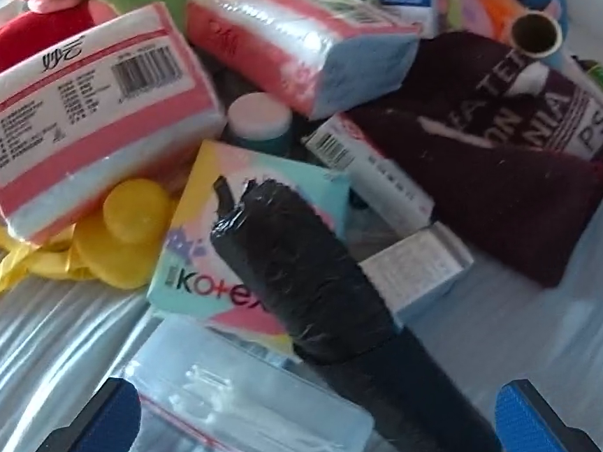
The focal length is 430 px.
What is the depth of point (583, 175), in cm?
20.6
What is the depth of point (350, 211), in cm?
24.5
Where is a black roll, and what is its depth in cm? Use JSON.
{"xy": [342, 325], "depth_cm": 13.6}
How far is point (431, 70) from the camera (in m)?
0.28
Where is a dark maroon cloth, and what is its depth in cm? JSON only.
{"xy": [509, 157], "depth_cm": 21.9}
